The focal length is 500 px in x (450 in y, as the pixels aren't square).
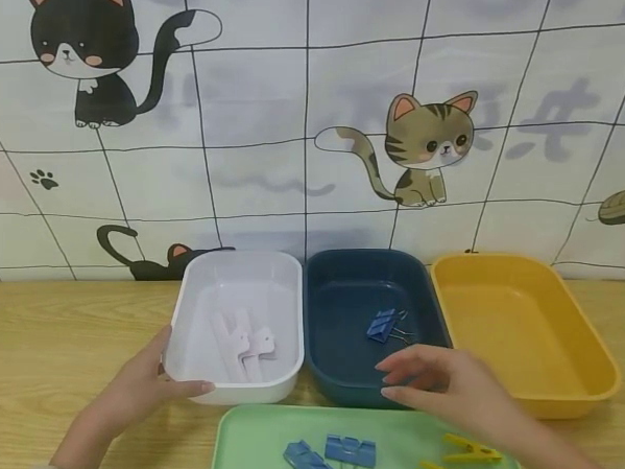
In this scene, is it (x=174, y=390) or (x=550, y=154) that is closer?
(x=174, y=390)

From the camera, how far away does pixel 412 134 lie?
0.591 metres

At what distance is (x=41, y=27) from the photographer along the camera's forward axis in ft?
1.496

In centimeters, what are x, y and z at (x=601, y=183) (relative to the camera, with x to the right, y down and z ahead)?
(36.0, -7.2, 66.1)

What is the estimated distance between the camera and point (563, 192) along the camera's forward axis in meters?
0.669

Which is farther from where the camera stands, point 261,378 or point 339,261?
point 339,261

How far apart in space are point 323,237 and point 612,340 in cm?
38.5

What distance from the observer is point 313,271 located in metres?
0.714

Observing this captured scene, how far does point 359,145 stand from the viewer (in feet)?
1.964

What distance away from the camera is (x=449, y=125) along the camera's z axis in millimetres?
590

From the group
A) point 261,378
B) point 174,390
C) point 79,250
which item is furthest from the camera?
point 79,250

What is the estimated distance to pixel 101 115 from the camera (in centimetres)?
52.2

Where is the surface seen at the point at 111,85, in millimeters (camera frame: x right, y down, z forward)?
(-213, -176, 504)

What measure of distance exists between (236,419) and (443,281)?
1.109ft

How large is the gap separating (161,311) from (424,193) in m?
0.404

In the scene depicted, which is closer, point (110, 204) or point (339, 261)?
point (110, 204)

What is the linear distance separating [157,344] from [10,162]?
30.1 centimetres

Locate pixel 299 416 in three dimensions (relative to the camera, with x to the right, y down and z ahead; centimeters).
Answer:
(-1.5, 22.5, 55.9)

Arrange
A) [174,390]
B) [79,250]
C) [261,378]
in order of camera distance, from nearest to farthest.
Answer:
[174,390]
[261,378]
[79,250]

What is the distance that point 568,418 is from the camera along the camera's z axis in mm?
552

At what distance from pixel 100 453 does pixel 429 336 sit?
39.6 cm

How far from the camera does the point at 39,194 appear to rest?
59.6 cm

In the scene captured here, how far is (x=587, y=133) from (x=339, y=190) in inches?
11.74
